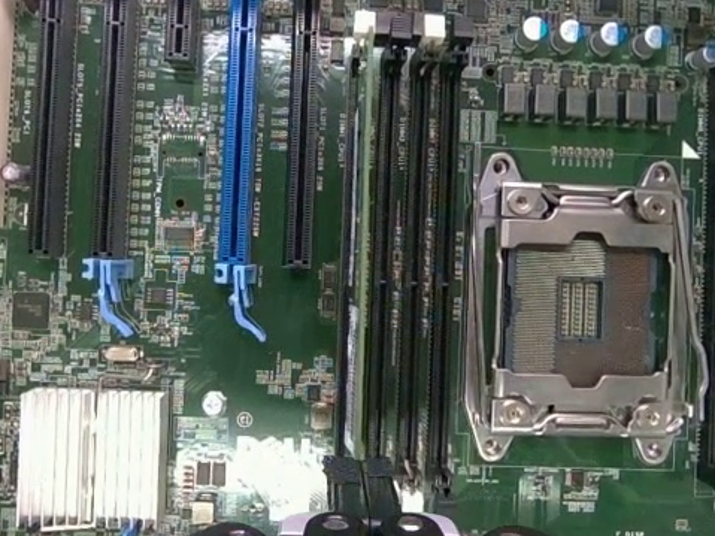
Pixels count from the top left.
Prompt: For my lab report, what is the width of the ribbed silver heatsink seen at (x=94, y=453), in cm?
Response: Best guess: 4.5cm.

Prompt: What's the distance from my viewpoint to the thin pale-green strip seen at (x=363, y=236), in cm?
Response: The depth is 18.7cm.

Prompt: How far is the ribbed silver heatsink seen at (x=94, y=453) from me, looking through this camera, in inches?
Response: I'd estimate 7.3in.

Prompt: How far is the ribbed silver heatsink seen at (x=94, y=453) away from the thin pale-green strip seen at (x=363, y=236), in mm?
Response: Somewhere around 109mm.

